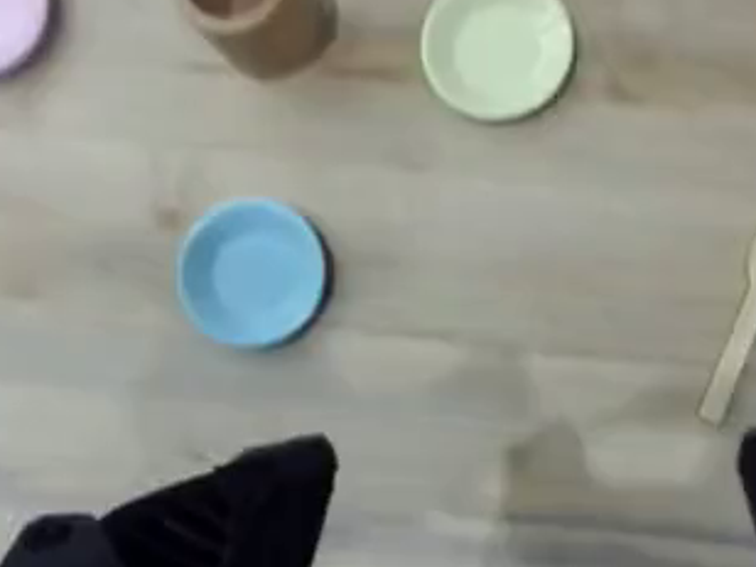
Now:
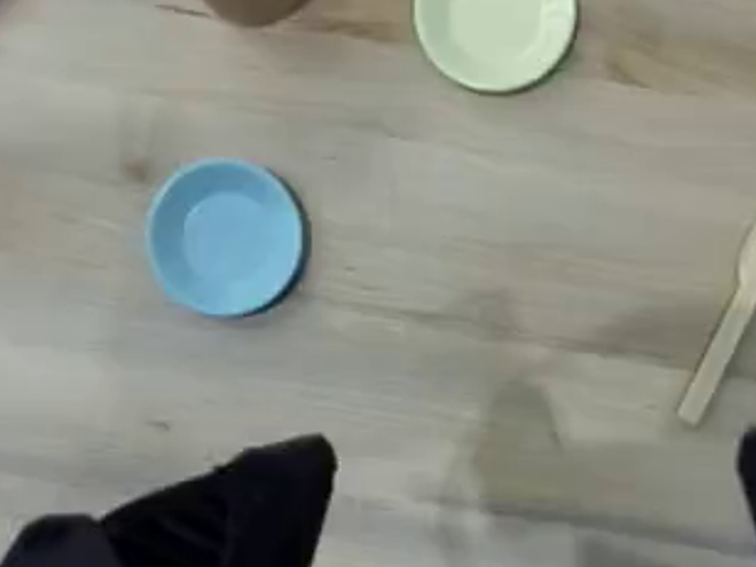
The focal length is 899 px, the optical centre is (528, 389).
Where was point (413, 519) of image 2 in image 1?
[444, 535]
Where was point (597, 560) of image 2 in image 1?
[620, 563]
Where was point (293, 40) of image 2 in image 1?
[310, 88]
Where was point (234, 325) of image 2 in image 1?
[263, 356]
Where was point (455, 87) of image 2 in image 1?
[464, 119]
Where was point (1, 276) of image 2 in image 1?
[43, 324]
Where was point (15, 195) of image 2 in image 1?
[55, 247]
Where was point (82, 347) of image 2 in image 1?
[120, 387]
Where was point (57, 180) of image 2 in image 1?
[94, 231]
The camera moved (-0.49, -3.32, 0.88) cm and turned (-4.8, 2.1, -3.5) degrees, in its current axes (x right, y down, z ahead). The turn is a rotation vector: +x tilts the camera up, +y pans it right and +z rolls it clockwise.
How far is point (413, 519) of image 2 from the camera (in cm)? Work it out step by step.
Same point in image 1: (444, 535)
Lens distortion: small
Corrected for the turn = (444, 535) rotated by (4.8, -2.1, 3.5) degrees = (405, 453)
Parallax in y = 453 - 519 = -66 px
Pixels from centre = 453 - 389 = 64 px
Depth = (focal length × move down - pixels from centre × move ahead) / parallax = (899 × (-3.32) - 64 × 0.88) / (-66) = (-2984.68 - 56.32) / (-66) = -3041 / (-66) = 46.1 cm
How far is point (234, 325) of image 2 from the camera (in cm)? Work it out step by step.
Same point in image 1: (263, 356)
Lens distortion: small
Corrected for the turn = (263, 356) rotated by (4.8, -2.1, 3.5) degrees = (230, 262)
Parallax in y = 262 - 325 = -63 px
Pixels from centre = 262 - 389 = -127 px
Depth = (focal length × move down - pixels from centre × move ahead) / parallax = (899 × (-3.32) - (-127) × 0.88) / (-63) = (-2984.68 - (-111.76)) / (-63) = -2872.92 / (-63) = 45.6 cm
